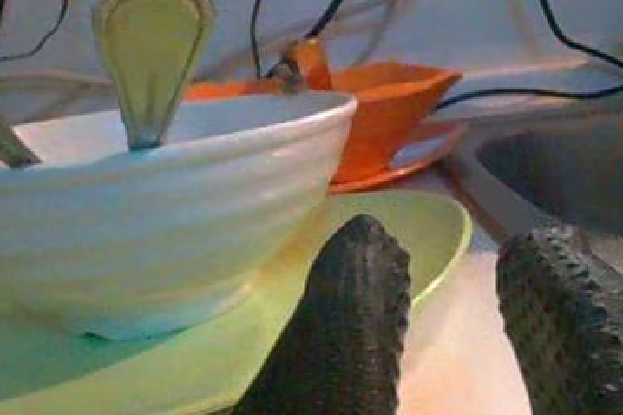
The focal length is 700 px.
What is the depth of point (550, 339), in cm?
8.0
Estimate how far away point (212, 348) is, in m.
0.210
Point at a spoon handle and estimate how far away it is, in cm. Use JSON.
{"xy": [150, 47], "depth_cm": 18.1}
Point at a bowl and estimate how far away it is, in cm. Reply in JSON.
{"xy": [118, 217], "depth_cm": 18.3}
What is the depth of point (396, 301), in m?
0.088
